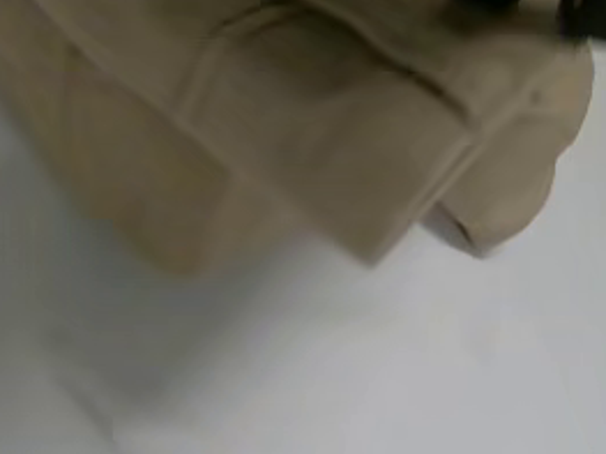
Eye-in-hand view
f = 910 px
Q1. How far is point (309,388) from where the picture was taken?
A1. Close to 23.6 cm.

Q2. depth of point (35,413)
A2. Close to 17.2 cm.

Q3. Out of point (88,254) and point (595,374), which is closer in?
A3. The closer one is point (88,254).

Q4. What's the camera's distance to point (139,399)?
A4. Estimated at 19.2 cm.

